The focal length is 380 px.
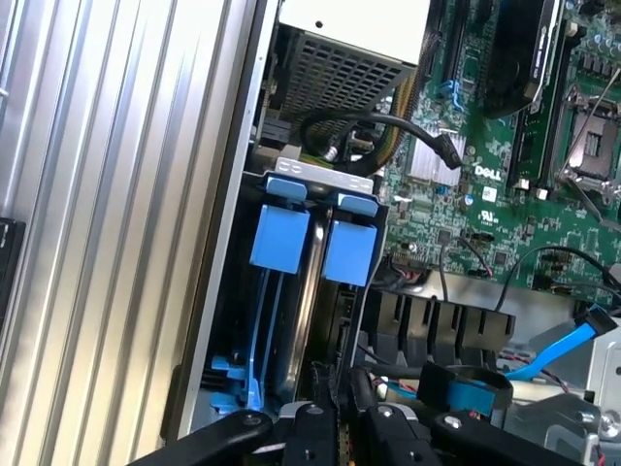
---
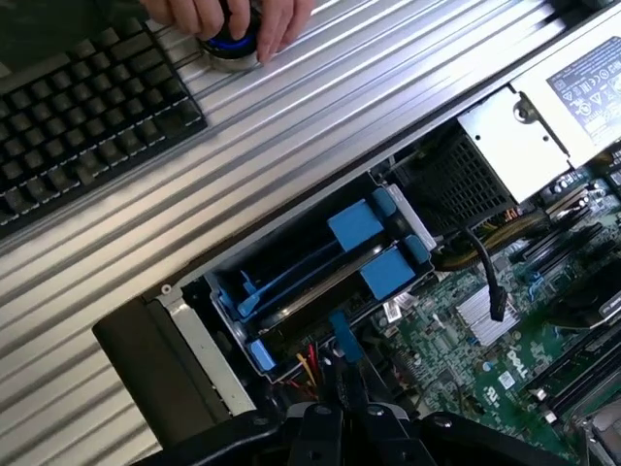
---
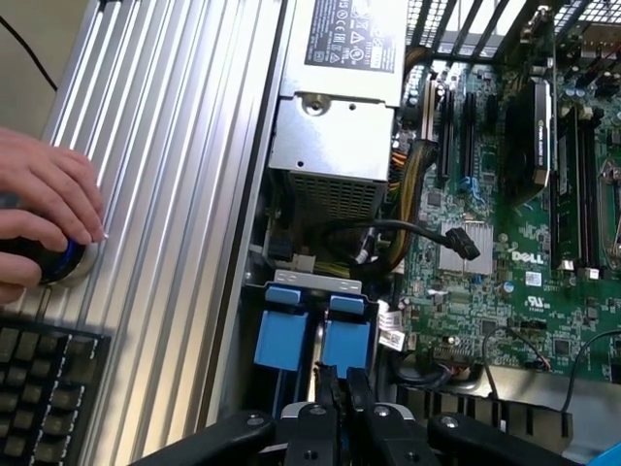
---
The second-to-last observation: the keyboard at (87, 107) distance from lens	13 inches
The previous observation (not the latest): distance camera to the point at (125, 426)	13 inches
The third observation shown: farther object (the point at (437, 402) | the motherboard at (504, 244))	The motherboard at (504, 244)
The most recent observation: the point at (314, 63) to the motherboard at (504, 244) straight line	9 inches
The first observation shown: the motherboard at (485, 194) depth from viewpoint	13 inches
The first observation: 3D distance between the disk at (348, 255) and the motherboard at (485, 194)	9 inches
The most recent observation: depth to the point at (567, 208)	13 inches
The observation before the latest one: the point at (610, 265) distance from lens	14 inches
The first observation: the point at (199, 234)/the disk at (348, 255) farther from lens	The point at (199, 234)
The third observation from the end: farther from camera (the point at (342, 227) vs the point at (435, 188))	The point at (435, 188)
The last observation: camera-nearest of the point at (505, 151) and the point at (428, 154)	The point at (428, 154)
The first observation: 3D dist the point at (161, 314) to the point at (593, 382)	13 inches
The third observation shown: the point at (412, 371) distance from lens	12 inches
